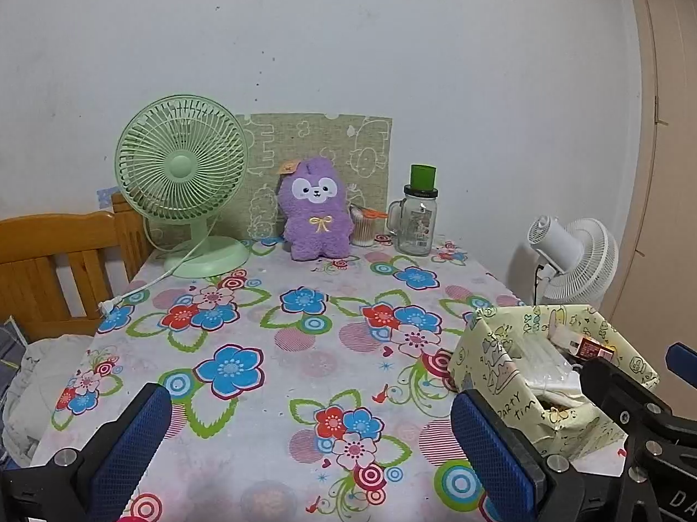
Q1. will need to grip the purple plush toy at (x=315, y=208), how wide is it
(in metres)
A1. 0.13 m

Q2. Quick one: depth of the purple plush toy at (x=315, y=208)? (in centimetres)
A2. It's 64 cm away.

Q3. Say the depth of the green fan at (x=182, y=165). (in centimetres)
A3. The depth is 46 cm.

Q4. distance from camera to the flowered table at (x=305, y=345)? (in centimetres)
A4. Its depth is about 43 cm.

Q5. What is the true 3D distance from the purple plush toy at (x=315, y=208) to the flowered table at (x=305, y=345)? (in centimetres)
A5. Roughly 31 cm.

